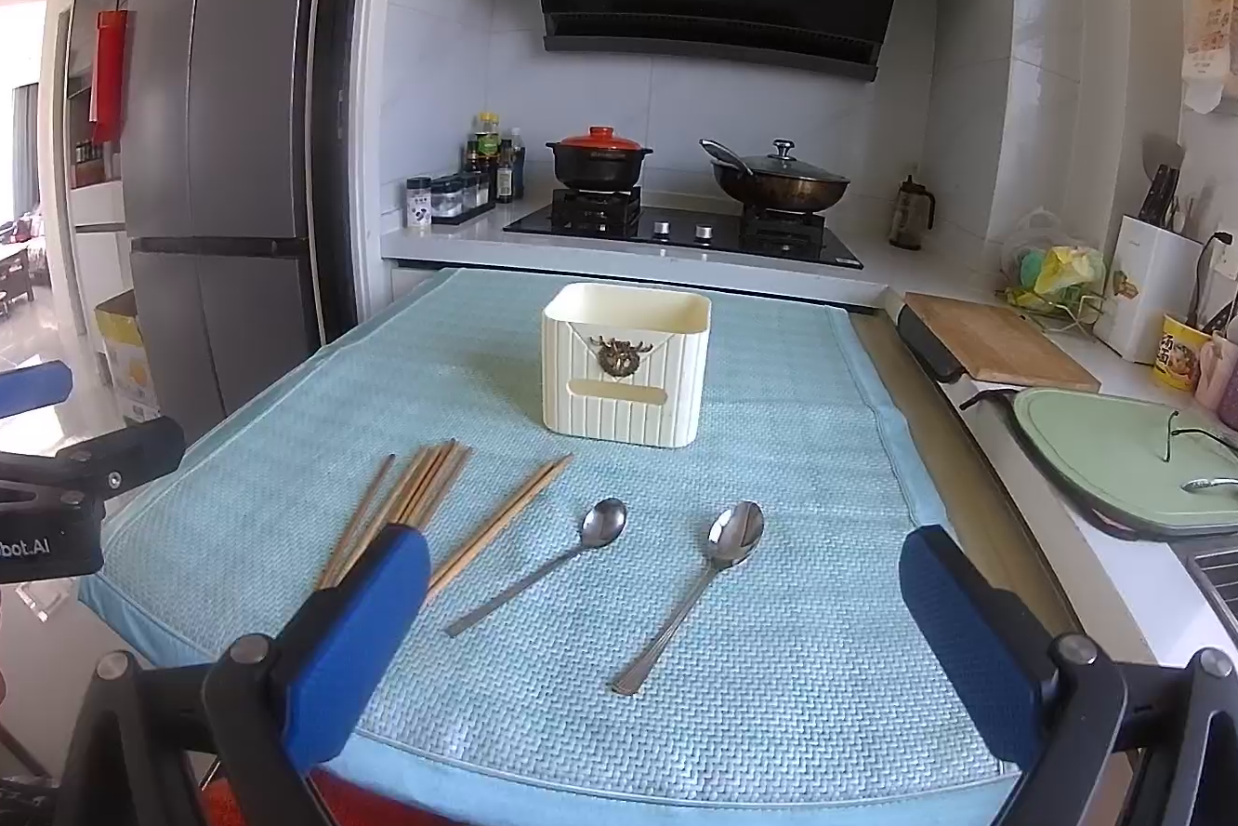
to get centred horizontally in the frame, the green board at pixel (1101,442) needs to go left.
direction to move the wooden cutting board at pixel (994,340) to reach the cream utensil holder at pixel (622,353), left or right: left
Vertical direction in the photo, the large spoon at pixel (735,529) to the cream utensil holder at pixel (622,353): up.
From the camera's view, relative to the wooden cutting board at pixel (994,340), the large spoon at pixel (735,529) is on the left.
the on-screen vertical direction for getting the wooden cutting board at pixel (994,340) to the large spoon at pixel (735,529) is down
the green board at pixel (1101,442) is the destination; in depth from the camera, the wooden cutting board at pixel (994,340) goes closer
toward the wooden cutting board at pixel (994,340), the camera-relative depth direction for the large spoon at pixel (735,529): farther
